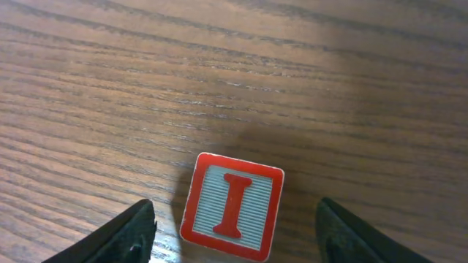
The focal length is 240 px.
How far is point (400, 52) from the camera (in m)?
0.108
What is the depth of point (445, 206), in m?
0.094
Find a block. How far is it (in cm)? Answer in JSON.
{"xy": [236, 186], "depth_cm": 7.8}
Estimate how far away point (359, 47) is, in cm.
11.2
